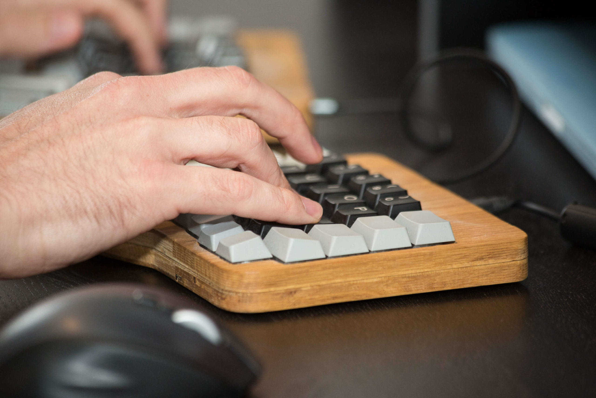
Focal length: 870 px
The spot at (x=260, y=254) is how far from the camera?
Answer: The spot at (x=260, y=254) sits about 314 mm away.
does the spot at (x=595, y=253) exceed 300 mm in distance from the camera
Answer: yes
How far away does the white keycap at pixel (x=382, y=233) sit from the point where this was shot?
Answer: The depth is 321 mm.
